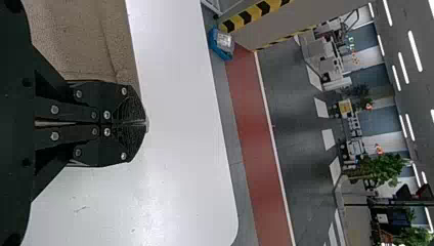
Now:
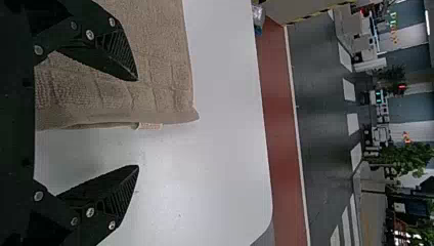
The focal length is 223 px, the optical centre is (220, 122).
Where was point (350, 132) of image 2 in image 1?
[327, 148]
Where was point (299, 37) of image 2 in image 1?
[269, 61]
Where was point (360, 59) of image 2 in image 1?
[328, 79]
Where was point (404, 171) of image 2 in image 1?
[381, 181]
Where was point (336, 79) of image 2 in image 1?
[308, 98]
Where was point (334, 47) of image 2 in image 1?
[303, 70]
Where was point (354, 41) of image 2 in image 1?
[321, 63]
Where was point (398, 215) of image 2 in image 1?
[382, 226]
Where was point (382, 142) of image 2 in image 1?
[357, 155]
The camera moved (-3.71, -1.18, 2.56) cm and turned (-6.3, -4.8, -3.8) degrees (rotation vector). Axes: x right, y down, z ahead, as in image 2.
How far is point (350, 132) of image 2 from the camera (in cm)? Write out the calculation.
Match in image 1: (327, 148)
Lens distortion: small
With the camera's turn undone = (327, 148) rotated by (6.3, 4.8, 3.8) degrees = (349, 132)
Disparity in x = 349 - 350 = -1 px, too small to triangulate
Depth by eye ≈ 582.0 cm
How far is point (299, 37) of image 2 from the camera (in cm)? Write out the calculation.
Match in image 1: (269, 61)
Lens distortion: small
With the camera's turn undone = (269, 61) rotated by (6.3, 4.8, 3.8) degrees = (296, 36)
Disparity in x = 296 - 299 = -3 px, too small to triangulate
Depth by eye ≈ 332.3 cm
